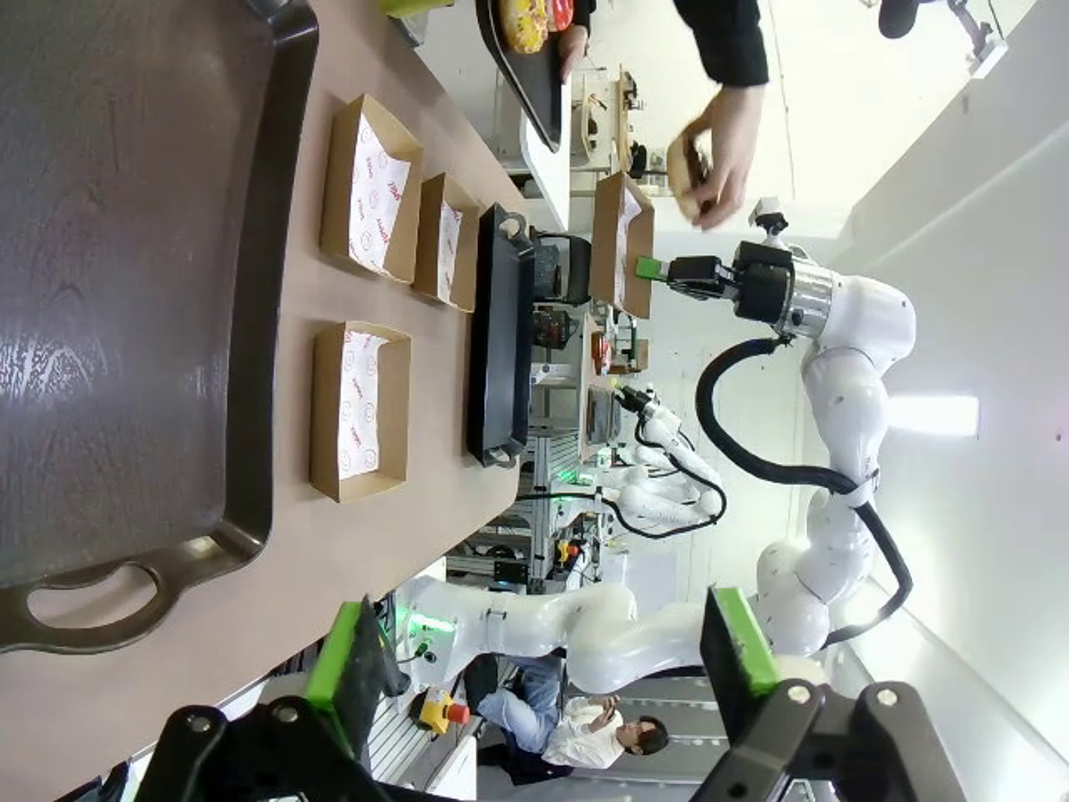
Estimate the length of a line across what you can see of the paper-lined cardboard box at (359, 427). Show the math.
Real size ≈ 15.7 cm
Edge pixels: (357, 500), (363, 323)
Size in pixels = √((363 − 357)² + (500 − 323)²) = 177 px
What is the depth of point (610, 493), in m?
2.539
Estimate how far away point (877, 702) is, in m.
0.084
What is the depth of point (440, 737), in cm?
113.6
